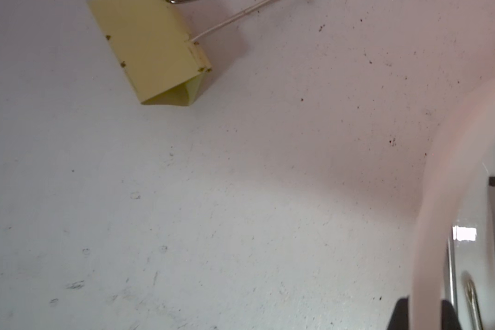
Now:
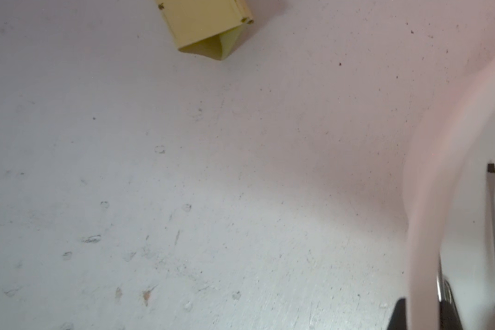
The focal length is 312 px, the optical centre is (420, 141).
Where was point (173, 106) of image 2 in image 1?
[145, 153]
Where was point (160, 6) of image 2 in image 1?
[122, 64]
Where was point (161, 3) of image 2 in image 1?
[122, 62]
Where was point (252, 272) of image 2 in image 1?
[227, 307]
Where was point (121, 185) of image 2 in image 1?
[101, 232]
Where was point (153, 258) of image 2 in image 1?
[134, 300]
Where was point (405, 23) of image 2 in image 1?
[363, 55]
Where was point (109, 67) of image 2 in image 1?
[85, 122]
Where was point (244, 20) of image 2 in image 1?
[201, 69]
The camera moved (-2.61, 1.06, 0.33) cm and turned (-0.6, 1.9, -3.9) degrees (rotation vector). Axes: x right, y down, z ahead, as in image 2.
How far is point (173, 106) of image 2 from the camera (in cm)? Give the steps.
In image 1: (145, 153)
Lens distortion: small
Without the rotation = (145, 153) rotated by (0.6, -1.9, 3.9) degrees = (126, 130)
Disparity in x = 126 − 173 = -47 px
Pixels from centre = 126 − 420 = -294 px
Depth = (focal length × move right − pixels from centre × move ahead) / disparity = (312 × (-2.61) − (-294) × 0.33) / (-47) = (-814.32 − (-97.02)) / (-47) = -717.3 / (-47) = 15.3 cm
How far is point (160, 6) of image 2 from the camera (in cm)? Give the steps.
In image 1: (122, 64)
Lens distortion: small, but non-square pixels can throw off triangulation
Estimated depth ≈ 13.1 cm
